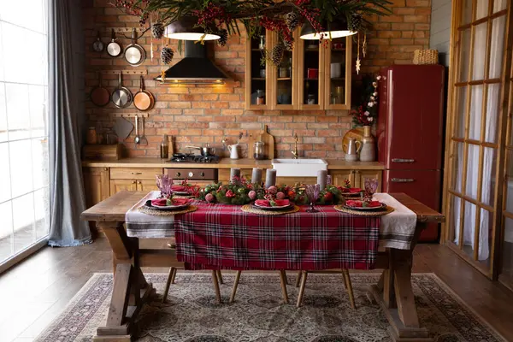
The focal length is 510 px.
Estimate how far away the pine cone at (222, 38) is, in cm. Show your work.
Edges: (223, 28), (221, 45)
Physical span ≈ 10.3 cm
Span in pixels = sqrt((223 - 221)^2 + (45 - 28)^2) = 17 px
Depth = focal length * physical span / span in pixels = 510 * 10.3 / 17 = 309.0 cm
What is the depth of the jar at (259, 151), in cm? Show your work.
Edges: (259, 141), (259, 159)
Physical span ≈ 21.5 cm
Span in pixels = 159 - 141 = 18 px
Depth = focal length * physical span / span in pixels = 510 * 21.5 / 18 = 609.2 cm
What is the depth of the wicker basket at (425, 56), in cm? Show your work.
Edges: (413, 57), (438, 57)
Physical span ≈ 25.8 cm
Span in pixels = 438 - 413 = 25 px
Depth = focal length * physical span / span in pixels = 510 * 25.8 / 25 = 526.3 cm
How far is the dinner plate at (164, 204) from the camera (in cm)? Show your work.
Edges: (144, 204), (190, 204)
Physical span ≈ 28.5 cm
Span in pixels = 190 - 144 = 46 px
Depth = focal length * physical span / span in pixels = 510 * 28.5 / 46 = 316.0 cm
